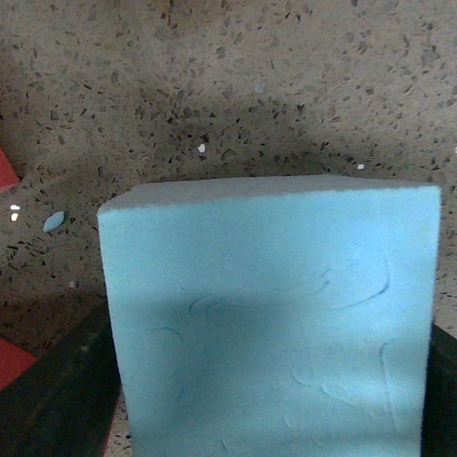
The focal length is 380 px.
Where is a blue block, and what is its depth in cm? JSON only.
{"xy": [269, 299], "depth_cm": 6.6}
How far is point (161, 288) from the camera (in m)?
0.064
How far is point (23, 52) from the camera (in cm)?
10.8
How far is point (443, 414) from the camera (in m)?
0.075
